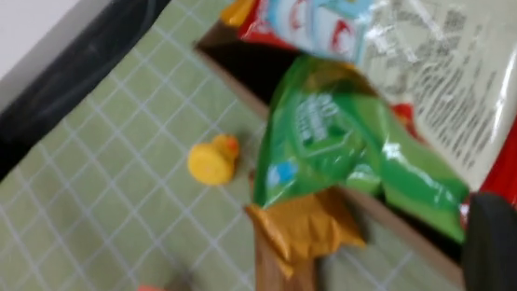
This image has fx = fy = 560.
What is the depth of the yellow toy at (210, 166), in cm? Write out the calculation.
Real span ≈ 4.6 cm
Edge pixels: (206, 184), (219, 135)
Apparent span = √((219 - 206)² + (184 - 135)²) = 51 px
Depth = focal length × real span / apparent span = 560 × 4.6 / 51 = 50.5 cm
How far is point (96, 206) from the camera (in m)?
0.560
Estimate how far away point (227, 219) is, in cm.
51.0
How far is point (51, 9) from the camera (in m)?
0.678
